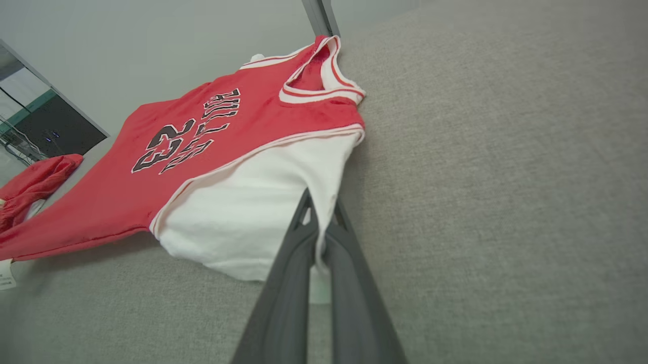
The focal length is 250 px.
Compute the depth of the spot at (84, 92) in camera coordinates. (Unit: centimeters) 85.4 centimeters
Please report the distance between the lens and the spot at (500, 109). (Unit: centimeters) 15.8 centimeters
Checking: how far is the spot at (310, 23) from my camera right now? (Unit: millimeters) 643 millimeters
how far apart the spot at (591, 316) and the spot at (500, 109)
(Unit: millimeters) 122 millimeters
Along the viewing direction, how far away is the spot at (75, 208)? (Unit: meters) 0.264 meters
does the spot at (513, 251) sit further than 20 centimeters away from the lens No
